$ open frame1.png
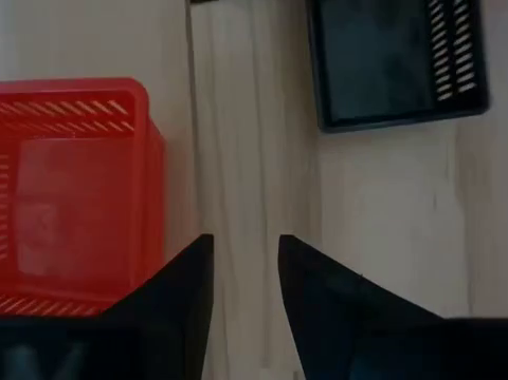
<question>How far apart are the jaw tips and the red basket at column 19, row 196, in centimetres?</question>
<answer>28.9</answer>
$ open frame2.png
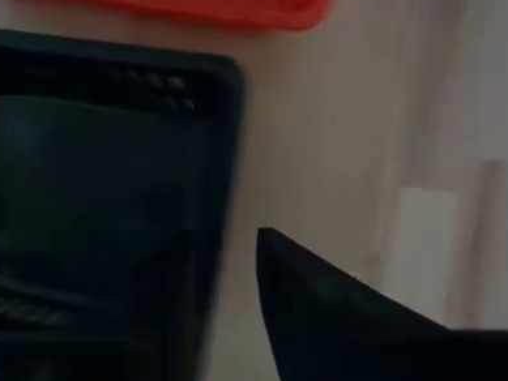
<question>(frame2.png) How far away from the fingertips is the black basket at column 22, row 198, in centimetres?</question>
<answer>22.1</answer>
